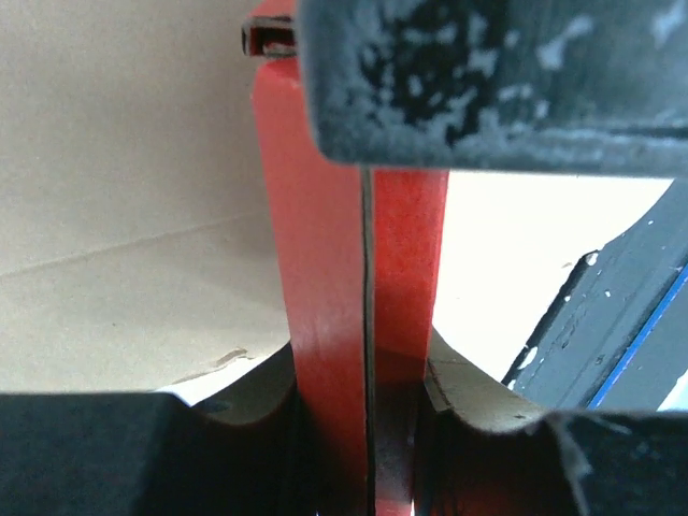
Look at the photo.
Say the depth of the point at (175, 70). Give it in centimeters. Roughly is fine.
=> Somewhere near 14 cm.
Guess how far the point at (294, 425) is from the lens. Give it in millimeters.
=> I'd say 74 mm.
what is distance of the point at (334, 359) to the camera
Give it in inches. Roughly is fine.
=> 3 in, roughly.
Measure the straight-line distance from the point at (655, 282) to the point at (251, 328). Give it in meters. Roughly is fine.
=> ~0.20 m
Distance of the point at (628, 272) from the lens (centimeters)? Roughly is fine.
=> About 22 cm from the camera.
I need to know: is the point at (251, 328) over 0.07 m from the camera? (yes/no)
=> Yes
